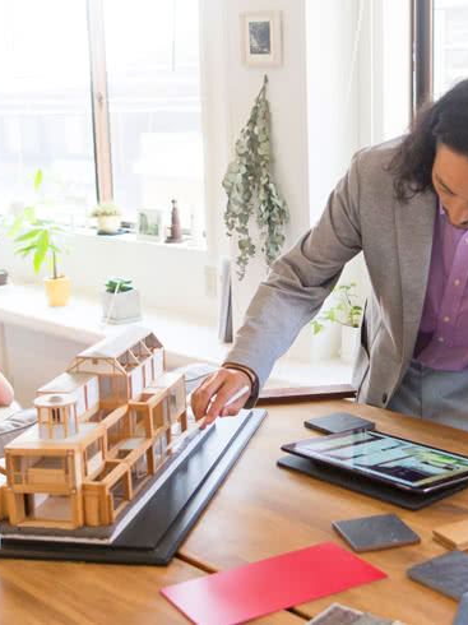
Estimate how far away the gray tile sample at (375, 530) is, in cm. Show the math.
Endpoints: (331, 524), (420, 540)
Real size ~ 11.6 cm
Size in the image = sqrt((420 - 331)**2 + (540 - 524)**2) = 90 px
Focal length ~ 1080 px
Distance from the camera = focal length * real size / size in the image = 1080 * 11.6 / 90 = 139.2 cm
